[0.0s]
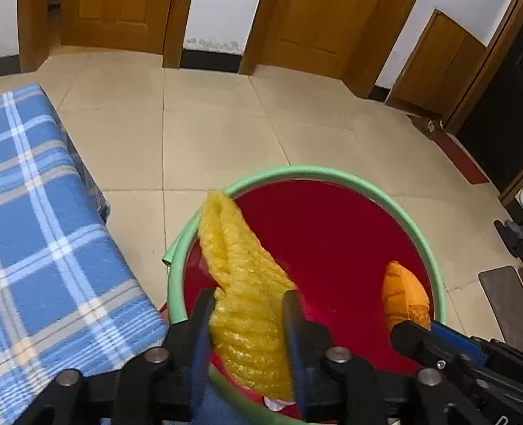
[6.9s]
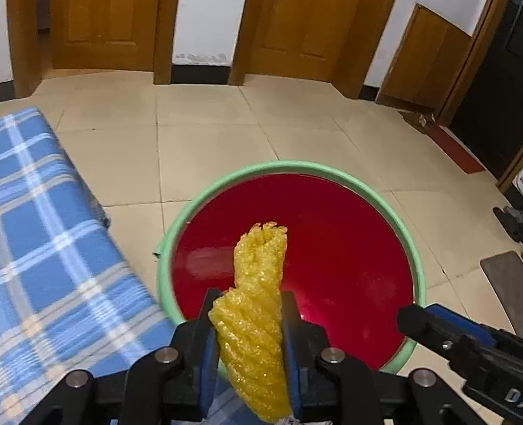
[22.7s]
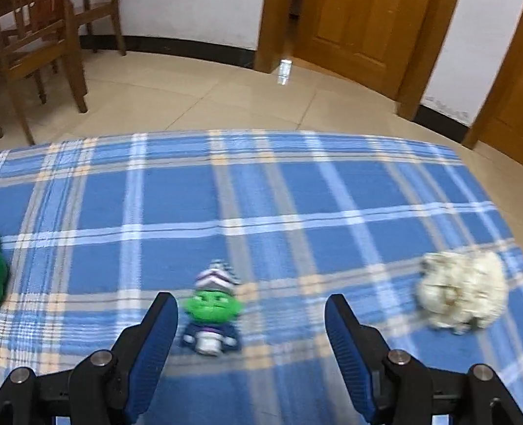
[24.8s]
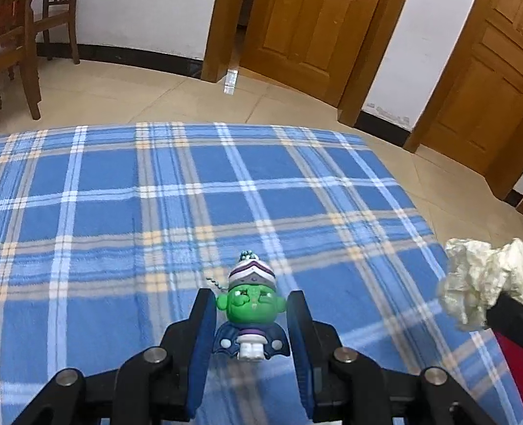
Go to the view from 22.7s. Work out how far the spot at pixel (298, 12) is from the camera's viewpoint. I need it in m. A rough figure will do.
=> 1.8 meters
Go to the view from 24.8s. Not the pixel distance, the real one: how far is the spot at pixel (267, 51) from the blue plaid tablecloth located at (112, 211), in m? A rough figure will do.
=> 2.0 meters
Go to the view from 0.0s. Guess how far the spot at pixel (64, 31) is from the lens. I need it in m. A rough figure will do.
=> 1.4 meters
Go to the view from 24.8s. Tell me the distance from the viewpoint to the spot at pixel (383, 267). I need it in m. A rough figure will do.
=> 0.2 meters
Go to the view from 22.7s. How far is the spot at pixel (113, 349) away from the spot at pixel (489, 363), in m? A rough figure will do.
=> 0.2 meters
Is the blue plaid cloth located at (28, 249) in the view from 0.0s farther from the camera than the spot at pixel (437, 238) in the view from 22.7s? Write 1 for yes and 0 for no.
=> 0
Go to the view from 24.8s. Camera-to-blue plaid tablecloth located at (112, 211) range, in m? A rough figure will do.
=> 0.2 meters
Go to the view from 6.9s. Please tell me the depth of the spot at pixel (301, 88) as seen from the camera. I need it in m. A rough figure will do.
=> 1.9 meters
